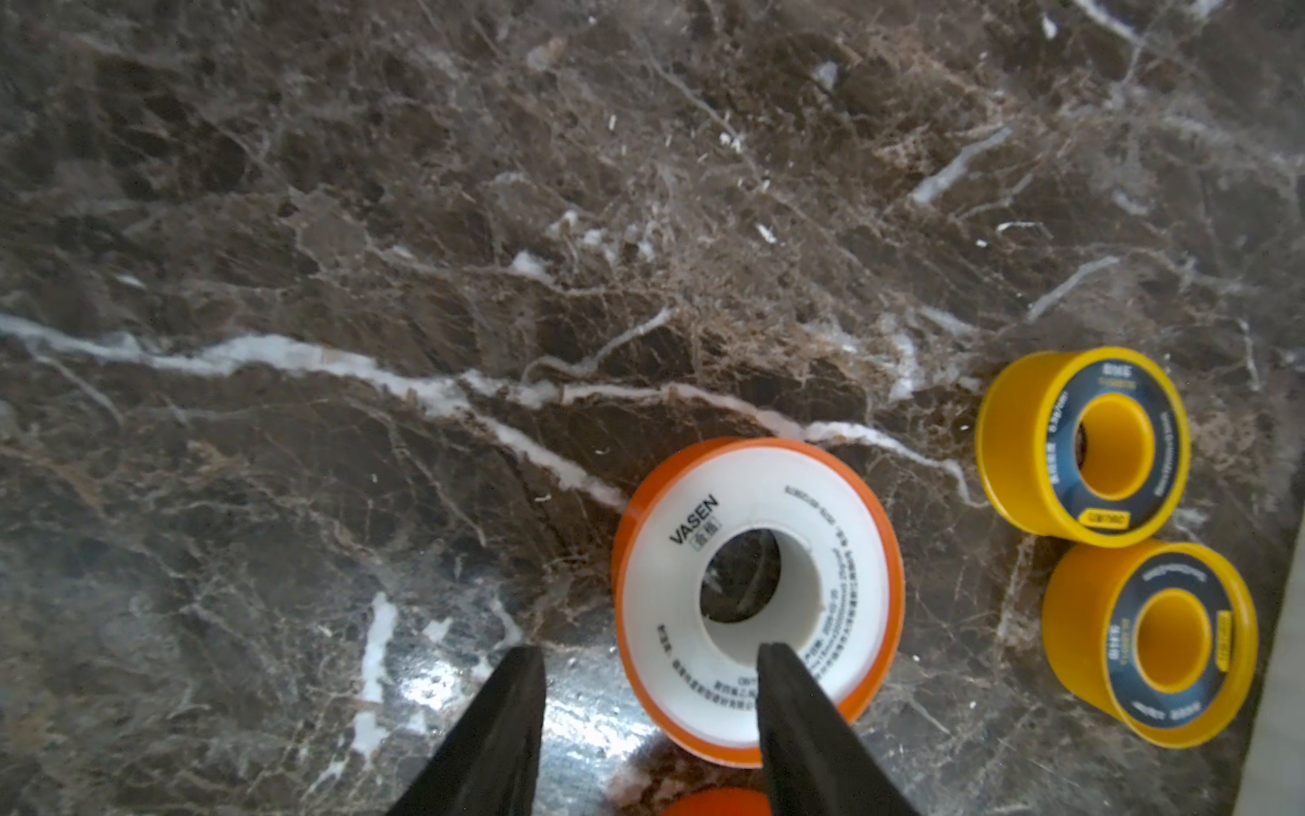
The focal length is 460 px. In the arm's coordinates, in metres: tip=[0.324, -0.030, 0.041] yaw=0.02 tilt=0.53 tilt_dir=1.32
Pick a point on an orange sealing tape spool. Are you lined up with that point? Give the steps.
Orange sealing tape spool: at (727, 488)
Going straight down, the gripper lands at: (639, 637)
Error right in the image: about 0.022 m
Error up in the image: about 0.033 m
Image right, in the arm's axes = (cos(yaw), sin(yaw)) = (cos(0.02), sin(0.02)) = (1.000, 0.020)
Image up, in the arm's axes = (-sin(yaw), cos(yaw)) = (-0.020, 1.000)
Move = error right * image right + error up * image up = 0.022 * (1.000, 0.020) + 0.033 * (-0.020, 1.000) = (0.021, 0.033) m
Goal = tip + move = (0.324, -0.030) + (0.021, 0.033) = (0.345, 0.003) m
Distance to move = sqrt(0.021^2 + 0.033^2) = 0.039 m
Lined up (within 0.02 m)? 0.039 >= 0.02, so no
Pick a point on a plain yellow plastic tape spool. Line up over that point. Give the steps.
Plain yellow plastic tape spool: at (1081, 494)
Going straight down, the gripper lands at: (639, 637)
Error right in the image: about 0.129 m
Error up in the image: about 0.028 m
Image right, in the arm's axes = (cos(yaw), sin(yaw)) = (cos(0.02), sin(0.02)) = (1.000, 0.020)
Image up, in the arm's axes = (-sin(yaw), cos(yaw)) = (-0.020, 1.000)
Move = error right * image right + error up * image up = 0.129 * (1.000, 0.020) + 0.028 * (-0.020, 1.000) = (0.128, 0.031) m
Goal = tip + move = (0.324, -0.030) + (0.128, 0.031) = (0.452, 0.001) m
Distance to move = sqrt(0.128^2 + 0.031^2) = 0.132 m
Lined up to begin with (within 0.02 m)? 0.132 >= 0.02, so no
